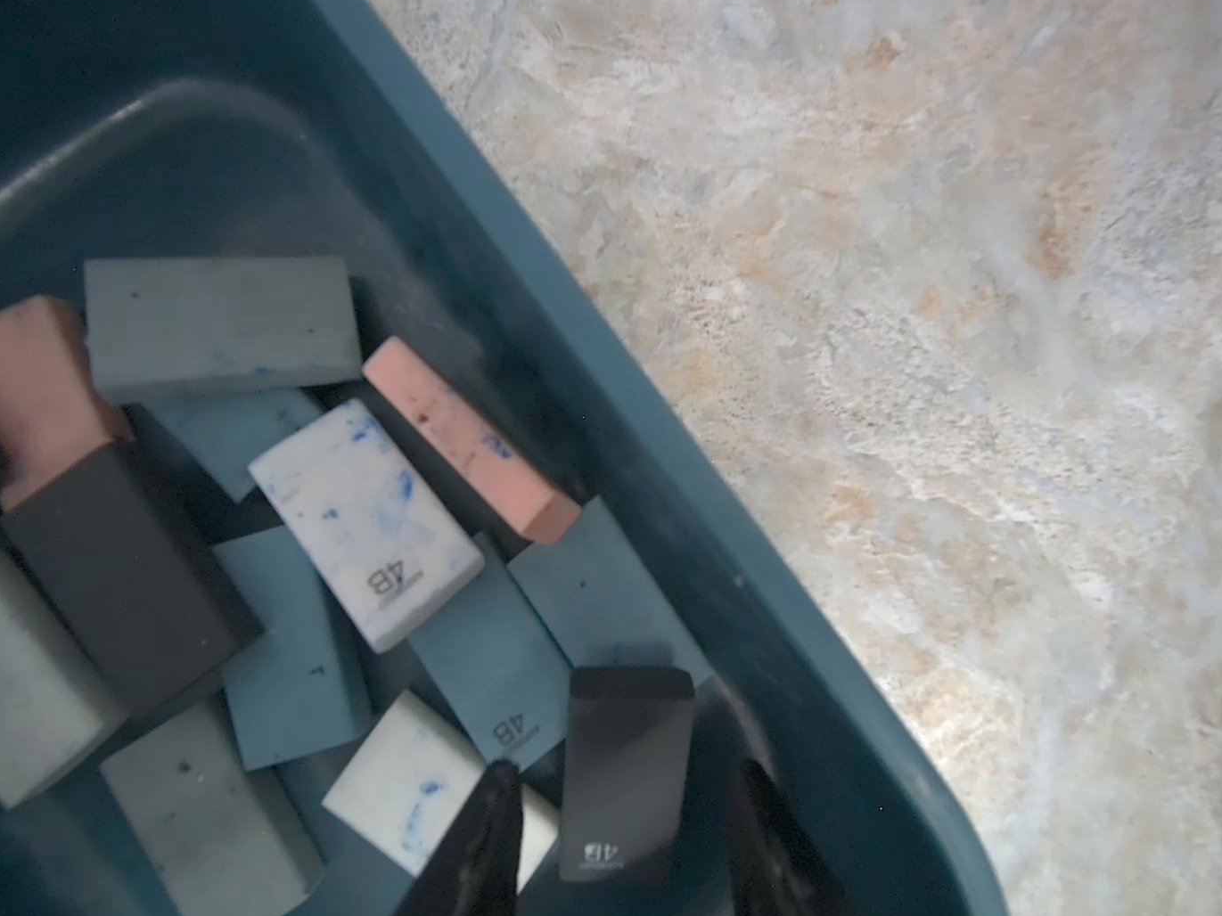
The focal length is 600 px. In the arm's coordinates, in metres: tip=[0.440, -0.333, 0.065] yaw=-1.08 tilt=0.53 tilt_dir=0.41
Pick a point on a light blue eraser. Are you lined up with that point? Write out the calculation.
Light blue eraser: pixel (488, 651)
Where the gripper would land: (623, 729)
Error right in the picture ≈ -0.028 m
Error up in the picture ≈ 0.011 m
Picture right, in the arm's axes = (cos(yaw), sin(yaw)) = (cos(-1.08), sin(-1.08)) = (0.471, -0.882)
Picture up, in the arm's axes = (-sin(yaw), cos(yaw)) = (0.882, 0.471)
Move = error right × picture right + error up × picture up = -0.028 × (0.471, -0.882) + 0.011 × (0.882, 0.471) = (-0.003, 0.030) m
Goal = tip + move = (0.440, -0.333) + (-0.003, 0.030) = (0.437, -0.303) m
Distance to move = √((-0.003)² + 0.030²) = 0.030 m
Lined up (within 0.02 m)? 0.030 ≥ 0.02, so no
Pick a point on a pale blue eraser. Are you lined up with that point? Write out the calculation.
Pale blue eraser: pixel (595, 596)
Where the gripper would land: (623, 729)
Error right in the picture ≈ -0.005 m
Error up in the picture ≈ 0.022 m
Picture right, in the arm's axes = (cos(yaw), sin(yaw)) = (cos(-1.08), sin(-1.08)) = (0.471, -0.882)
Picture up, in the arm's axes = (-sin(yaw), cos(yaw)) = (0.882, 0.471)
Move = error right × picture right + error up × picture up = -0.005 × (0.471, -0.882) + 0.022 × (0.882, 0.471) = (0.017, 0.015) m
Goal = tip + move = (0.440, -0.333) + (0.017, 0.015) = (0.457, -0.318) m
Distance to move = √(0.017² + 0.015²) = 0.023 m
Lined up (within 0.02 m)? 0.023 ≥ 0.02, so no
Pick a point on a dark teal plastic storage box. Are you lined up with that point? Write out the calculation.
Dark teal plastic storage box: pixel (72, 84)
Where the gripper would land: (623, 729)
Error right in the picture ≈ -0.112 m
Error up in the picture ≈ 0.120 m
Picture right, in the arm's axes = (cos(yaw), sin(yaw)) = (cos(-1.08), sin(-1.08)) = (0.471, -0.882)
Picture up, in the arm's axes = (-sin(yaw), cos(yaw)) = (0.882, 0.471)
Move = error right × picture right + error up × picture up = -0.112 × (0.471, -0.882) + 0.120 × (0.882, 0.471) = (0.053, 0.155) m
Goal = tip + move = (0.440, -0.333) + (0.053, 0.155) = (0.493, -0.178) m
Distance to move = √(0.053² + 0.155²) = 0.164 m
Lined up (within 0.02 m)? 0.164 ≥ 0.02, so no
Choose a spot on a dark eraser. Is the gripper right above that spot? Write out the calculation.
Dark eraser: pixel (119, 559)
Where the gripper would land: (623, 729)
Error right in the picture ≈ -0.094 m
Error up in the picture ≈ 0.031 m
Picture right, in the arm's axes = (cos(yaw), sin(yaw)) = (cos(-1.08), sin(-1.08)) = (0.471, -0.882)
Picture up, in the arm's axes = (-sin(yaw), cos(yaw)) = (0.882, 0.471)
Move = error right × picture right + error up × picture up = -0.094 × (0.471, -0.882) + 0.031 × (0.882, 0.471) = (-0.017, 0.098) m
Goal = tip + move = (0.440, -0.333) + (-0.017, 0.098) = (0.423, -0.235) m
Distance to move = √((-0.017)² + 0.098²) = 0.099 m
Lined up (within 0.02 m)? 0.099 ≥ 0.02, so no
